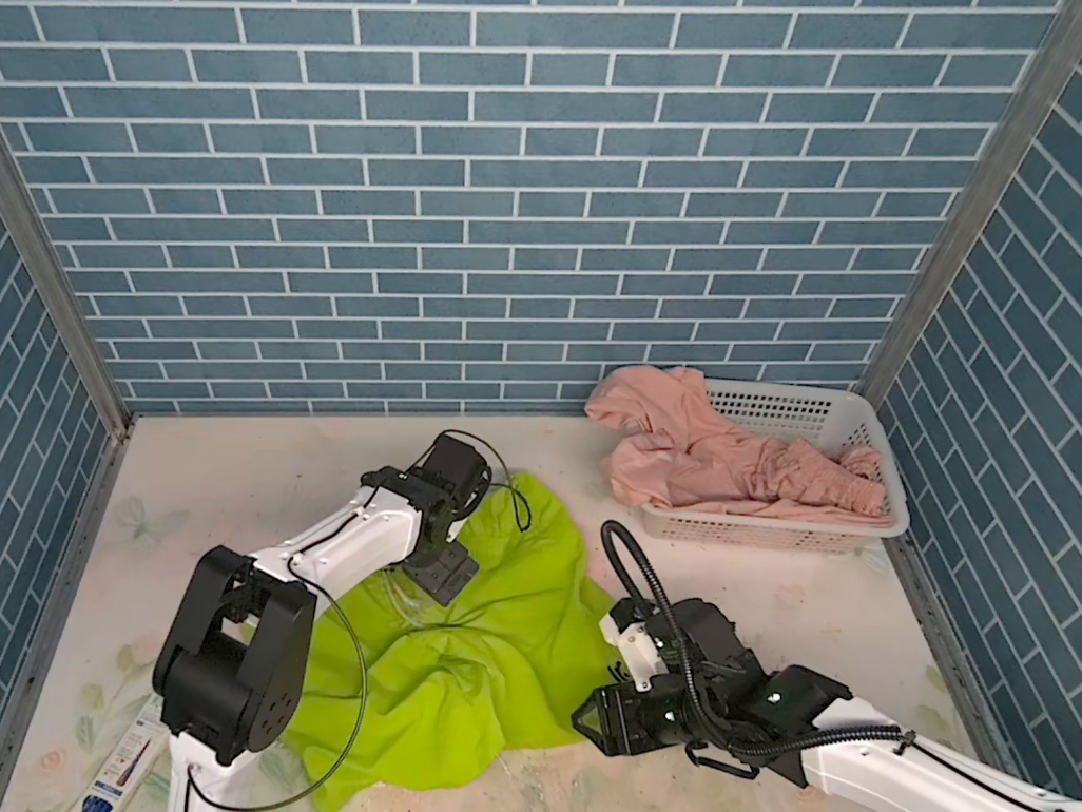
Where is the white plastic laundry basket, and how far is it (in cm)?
(841, 419), 114.9 cm
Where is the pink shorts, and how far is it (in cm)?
(664, 445), 110.2 cm
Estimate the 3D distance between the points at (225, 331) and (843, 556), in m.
0.942
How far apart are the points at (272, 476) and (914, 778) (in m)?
0.905
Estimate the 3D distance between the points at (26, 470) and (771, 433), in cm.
106.2
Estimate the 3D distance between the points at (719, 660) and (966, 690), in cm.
57.1
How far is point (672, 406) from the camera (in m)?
1.144
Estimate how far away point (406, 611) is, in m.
0.993
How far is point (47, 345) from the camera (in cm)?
109.6
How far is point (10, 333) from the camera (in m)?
1.002
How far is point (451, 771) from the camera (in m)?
0.824
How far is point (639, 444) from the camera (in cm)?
103.8
